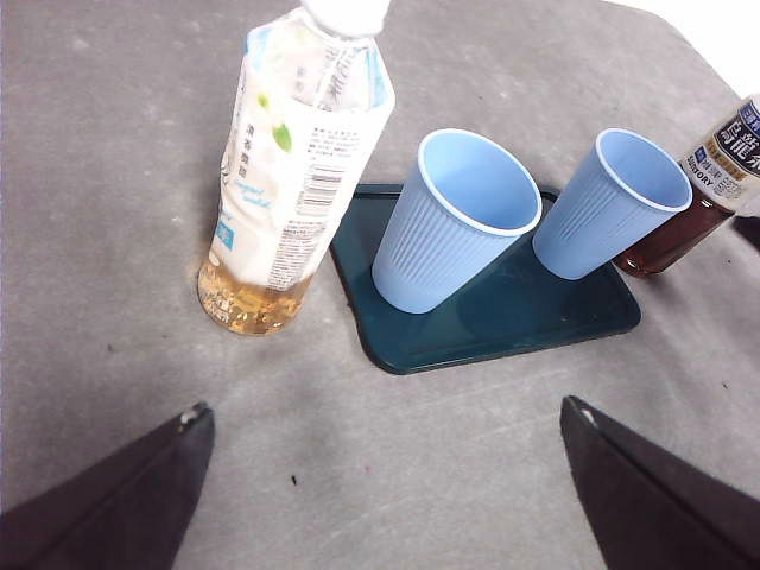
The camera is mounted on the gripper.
how far ahead of the gripper tips is the dark tea bottle along its axis
12.3 inches
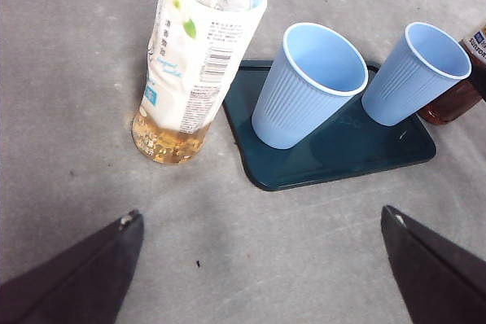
how far ahead of the gripper tips is the label located at [198, 43] along its axis
4.7 inches
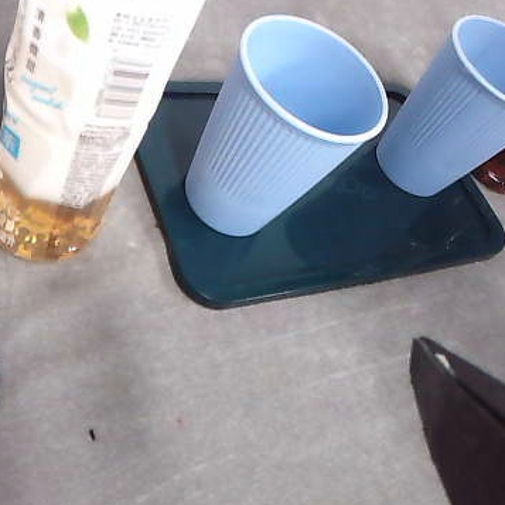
how far ahead of the gripper tips is the label located at [92, 50] along its axis
4.7 inches
